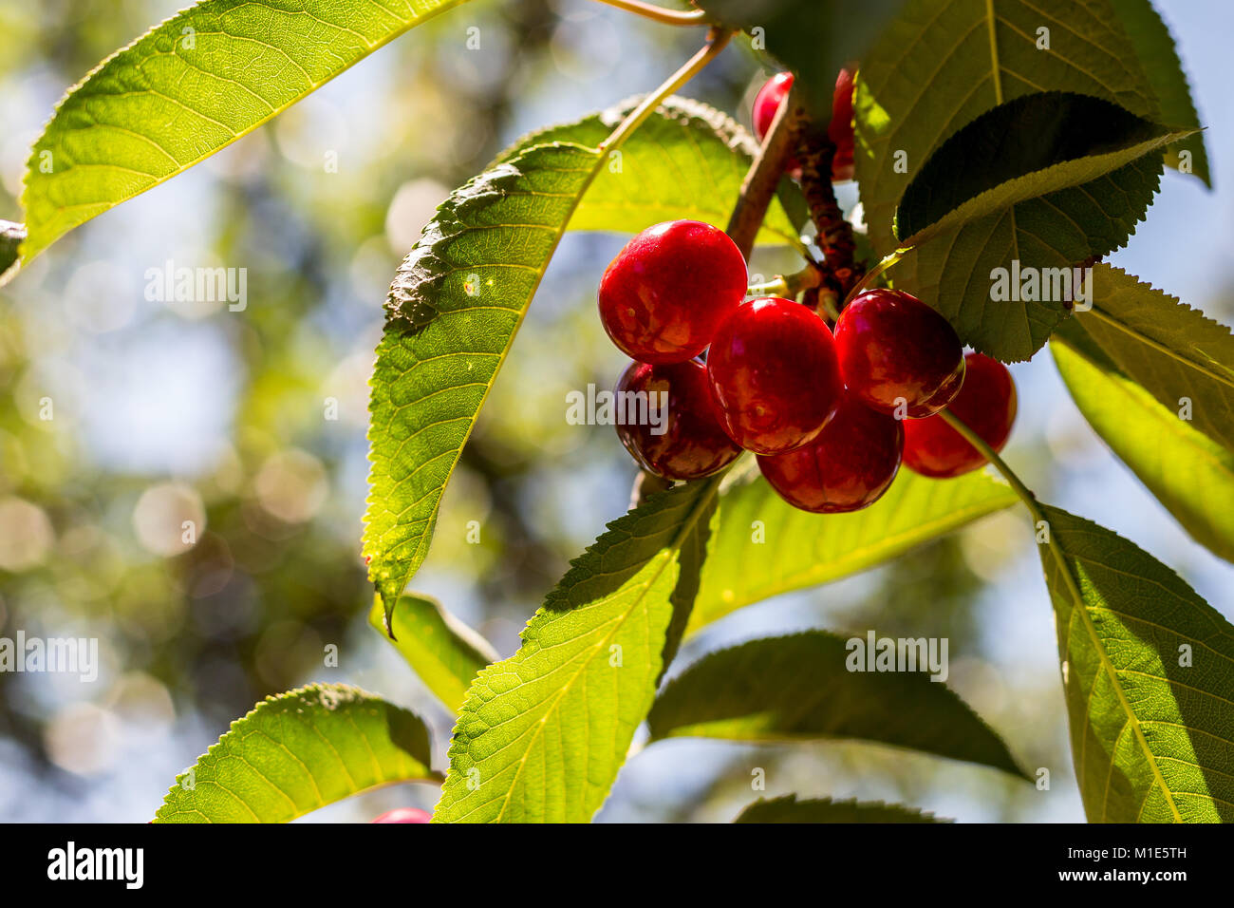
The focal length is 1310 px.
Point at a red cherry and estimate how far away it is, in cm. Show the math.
Location: (774, 376)
Endpoints: (772, 296), (775, 452)
Size in pixels = √((775 − 772)² + (452 − 296)²) = 156 px
True size ≈ 2.0 cm
Distance = focal length × true size / size in pixels = 1310 × 2.0 / 156 = 16.8 cm
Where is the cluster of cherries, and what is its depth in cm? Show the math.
Location: (793, 369)
Endpoints: (600, 292), (1000, 447)
Size in pixels = √((1000 − 600)² + (447 − 292)²) = 429 px
True size ≈ 5.6 cm
Distance = focal length × true size / size in pixels = 1310 × 5.6 / 429 = 17.1 cm
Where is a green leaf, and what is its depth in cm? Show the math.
Location: (497, 292)
Endpoints: (364, 547), (675, 99)
Size in pixels = √((675 − 364)² + (547 − 99)²) = 545 px
True size ≈ 7.1 cm
Distance = focal length × true size / size in pixels = 1310 × 7.1 / 545 = 17.1 cm
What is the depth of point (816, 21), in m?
0.112
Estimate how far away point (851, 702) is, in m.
0.237
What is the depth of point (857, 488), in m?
0.177
